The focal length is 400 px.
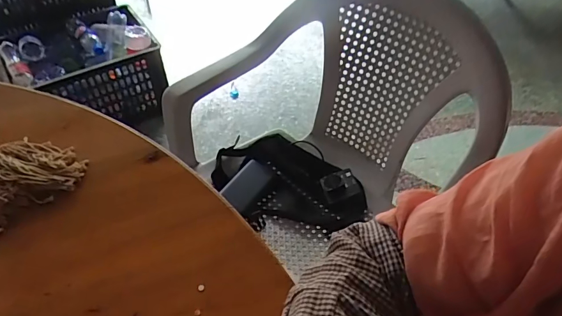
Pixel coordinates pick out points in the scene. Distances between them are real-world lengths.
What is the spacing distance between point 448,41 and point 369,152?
29.6 cm

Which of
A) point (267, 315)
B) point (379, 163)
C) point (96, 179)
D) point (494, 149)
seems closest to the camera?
point (267, 315)

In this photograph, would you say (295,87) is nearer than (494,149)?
No

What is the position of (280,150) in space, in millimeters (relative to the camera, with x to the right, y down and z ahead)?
(-1, -16, 930)

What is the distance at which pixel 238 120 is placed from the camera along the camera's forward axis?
5.241ft

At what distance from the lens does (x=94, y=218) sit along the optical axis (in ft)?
1.340

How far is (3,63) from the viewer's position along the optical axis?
1.259 meters

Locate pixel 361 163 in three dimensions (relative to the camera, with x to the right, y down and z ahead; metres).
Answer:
(0.184, 0.012, 0.929)

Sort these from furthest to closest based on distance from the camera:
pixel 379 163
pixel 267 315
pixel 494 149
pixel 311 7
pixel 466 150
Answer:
1. pixel 466 150
2. pixel 379 163
3. pixel 311 7
4. pixel 494 149
5. pixel 267 315

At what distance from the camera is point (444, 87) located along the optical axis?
72.7cm

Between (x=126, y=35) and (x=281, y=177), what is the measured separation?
0.775m

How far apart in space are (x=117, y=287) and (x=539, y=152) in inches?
13.67

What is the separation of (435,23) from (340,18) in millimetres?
193

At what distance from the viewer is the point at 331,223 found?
33.51 inches

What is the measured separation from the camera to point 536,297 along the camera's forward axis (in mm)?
242

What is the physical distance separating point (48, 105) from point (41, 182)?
142 mm

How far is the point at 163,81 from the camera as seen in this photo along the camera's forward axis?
4.761 feet

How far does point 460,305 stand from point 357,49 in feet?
2.109

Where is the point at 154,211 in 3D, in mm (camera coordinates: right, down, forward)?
(-130, 55, 415)

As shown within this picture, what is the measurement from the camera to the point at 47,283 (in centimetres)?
36.2

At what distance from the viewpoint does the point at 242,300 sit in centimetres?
35.7

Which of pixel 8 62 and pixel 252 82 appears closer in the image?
pixel 8 62

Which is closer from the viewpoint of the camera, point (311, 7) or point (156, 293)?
point (156, 293)
